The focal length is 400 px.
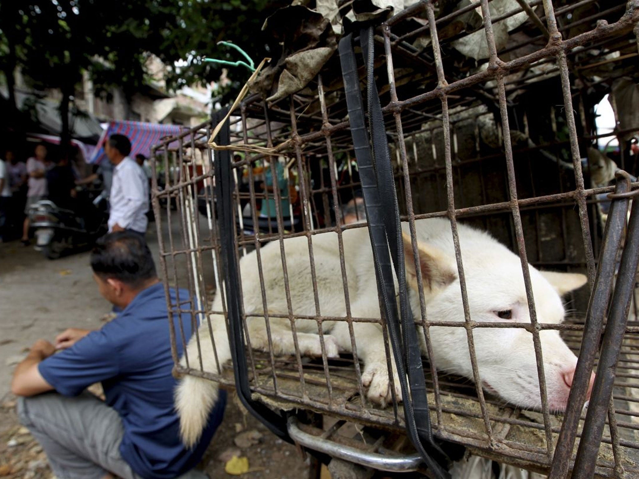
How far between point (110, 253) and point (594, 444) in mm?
2818

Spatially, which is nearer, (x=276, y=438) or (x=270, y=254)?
(x=270, y=254)

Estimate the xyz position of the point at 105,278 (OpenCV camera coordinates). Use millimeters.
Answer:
(-1518, 274, 2809)

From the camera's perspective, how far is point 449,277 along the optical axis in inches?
65.2

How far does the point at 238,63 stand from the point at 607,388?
5.06 feet

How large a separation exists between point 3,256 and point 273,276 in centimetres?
861

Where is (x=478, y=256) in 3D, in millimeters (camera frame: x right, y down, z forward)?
(707, 77, 1757)

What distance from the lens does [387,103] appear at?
193 centimetres

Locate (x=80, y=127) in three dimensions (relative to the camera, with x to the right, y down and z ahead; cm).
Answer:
(-853, -402, 1413)

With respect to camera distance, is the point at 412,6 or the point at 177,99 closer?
the point at 412,6

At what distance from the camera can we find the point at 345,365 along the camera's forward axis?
183cm

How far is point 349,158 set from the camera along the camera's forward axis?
3.10 metres

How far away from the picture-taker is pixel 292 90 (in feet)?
4.39

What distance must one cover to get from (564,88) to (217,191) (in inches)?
46.0

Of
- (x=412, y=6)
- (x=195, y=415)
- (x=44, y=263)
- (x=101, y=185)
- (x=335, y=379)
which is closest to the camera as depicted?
(x=412, y=6)

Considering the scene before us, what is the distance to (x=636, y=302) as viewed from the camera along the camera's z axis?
2.30 meters

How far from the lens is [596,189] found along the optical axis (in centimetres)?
86

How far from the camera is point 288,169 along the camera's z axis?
263cm

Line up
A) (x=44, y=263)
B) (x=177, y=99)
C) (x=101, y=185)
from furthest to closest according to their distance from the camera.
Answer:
(x=177, y=99)
(x=101, y=185)
(x=44, y=263)

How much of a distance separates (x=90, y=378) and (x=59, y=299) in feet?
13.9

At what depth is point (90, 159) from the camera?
12.4m

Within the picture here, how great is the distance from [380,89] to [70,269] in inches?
306

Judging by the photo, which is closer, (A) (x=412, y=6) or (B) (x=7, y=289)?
(A) (x=412, y=6)
